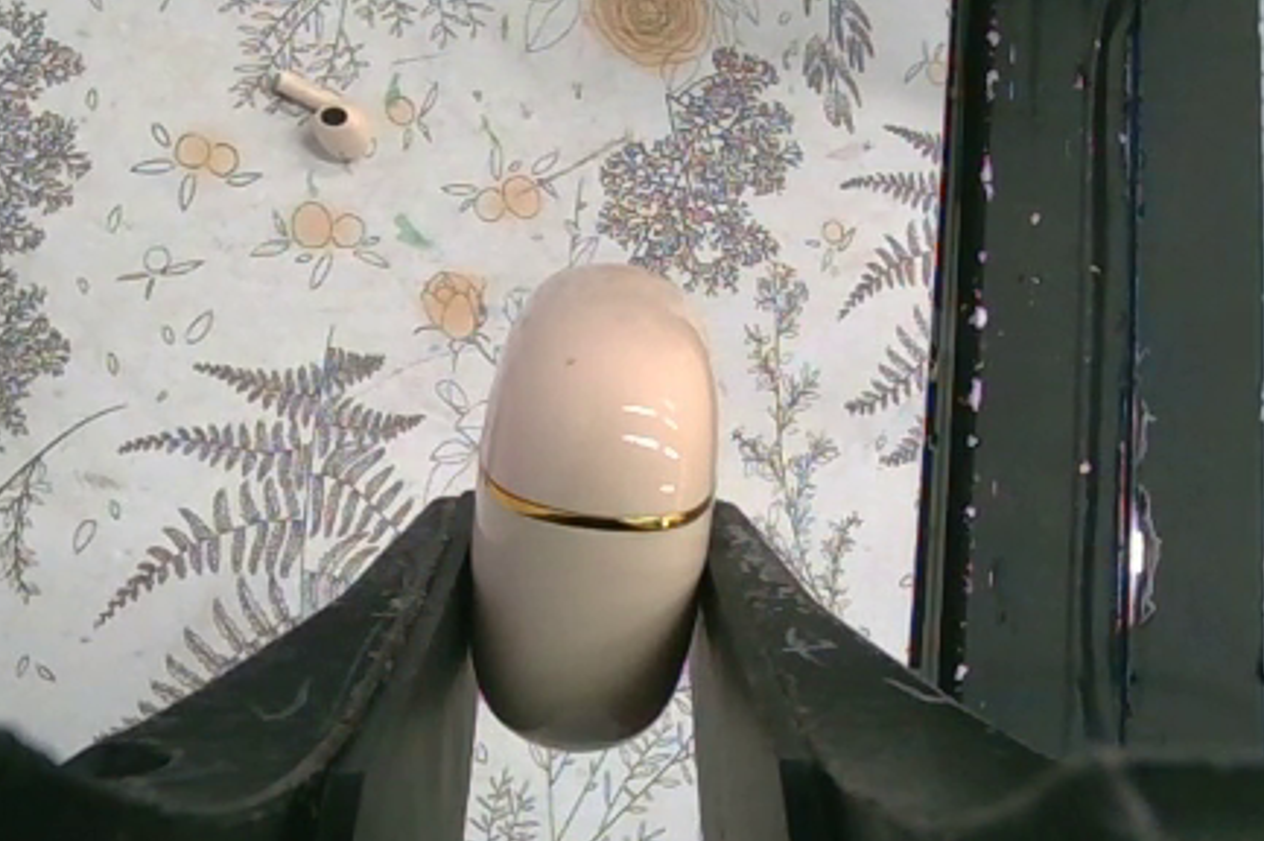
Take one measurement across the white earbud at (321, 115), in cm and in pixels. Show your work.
True size ≈ 3.4 cm
Endpoints: (272, 78), (370, 152)
Size in the image = sqrt((370 - 272)^2 + (152 - 78)^2) = 123 px
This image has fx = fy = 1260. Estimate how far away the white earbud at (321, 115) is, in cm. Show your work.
Distance = focal length * true size / size in the image = 1260 * 3.4 / 123 = 34.8 cm
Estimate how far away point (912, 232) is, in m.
0.409
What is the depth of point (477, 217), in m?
0.360
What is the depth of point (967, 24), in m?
0.438
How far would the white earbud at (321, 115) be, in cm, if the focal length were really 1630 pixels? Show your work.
Distance = focal length * true size / size in the image = 1630 * 3.4 / 123 = 45.1 cm
